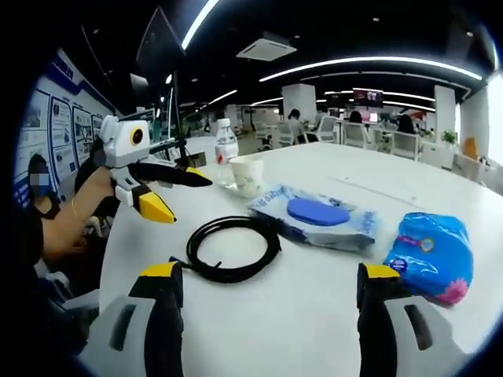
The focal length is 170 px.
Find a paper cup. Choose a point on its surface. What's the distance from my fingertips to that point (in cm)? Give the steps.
Where the fingertips would meet: at (280, 259), depth: about 12.8 cm
Paper cup: at (247, 166), depth: about 33.9 cm
Ahead = object depth - fingertip depth = 33.9 - 12.8 = 21.1 cm
Right of the fingertips: about -5.1 cm
Down from the fingertips: about -10.6 cm
Straight-line distance = sqrt(ahead^2 + right^2 + down^2) = sqrt(21.1^2 + (-5.1)^2 + (-10.6)^2) = 24.2 cm
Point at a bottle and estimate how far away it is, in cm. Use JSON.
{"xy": [225, 147], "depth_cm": 38.7}
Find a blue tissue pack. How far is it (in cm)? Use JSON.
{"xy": [315, 219], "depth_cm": 23.2}
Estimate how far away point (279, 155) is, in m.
0.761
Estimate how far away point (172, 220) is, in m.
0.156
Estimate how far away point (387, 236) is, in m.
0.202
